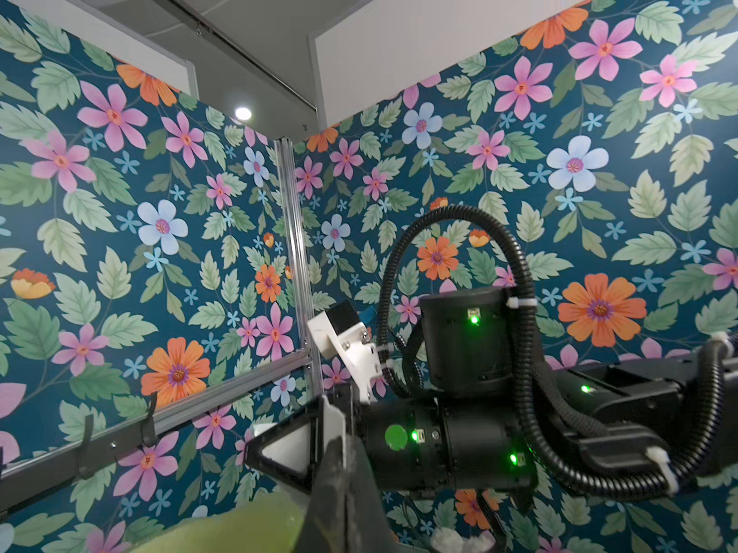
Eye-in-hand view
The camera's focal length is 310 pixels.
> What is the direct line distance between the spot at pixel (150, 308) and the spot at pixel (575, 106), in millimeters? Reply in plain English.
The actual distance between the spot at pixel (150, 308) and the spot at pixel (575, 106) is close to 808 mm.
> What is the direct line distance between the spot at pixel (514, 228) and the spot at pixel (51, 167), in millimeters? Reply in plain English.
The actual distance between the spot at pixel (514, 228) and the spot at pixel (51, 167) is close to 754 mm.
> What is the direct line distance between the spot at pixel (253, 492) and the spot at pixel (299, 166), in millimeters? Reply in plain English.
The actual distance between the spot at pixel (253, 492) and the spot at pixel (299, 166) is close to 740 mm.
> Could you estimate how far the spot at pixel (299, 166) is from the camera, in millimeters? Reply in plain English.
From the viewpoint of this photo, the spot at pixel (299, 166) is 838 mm away.
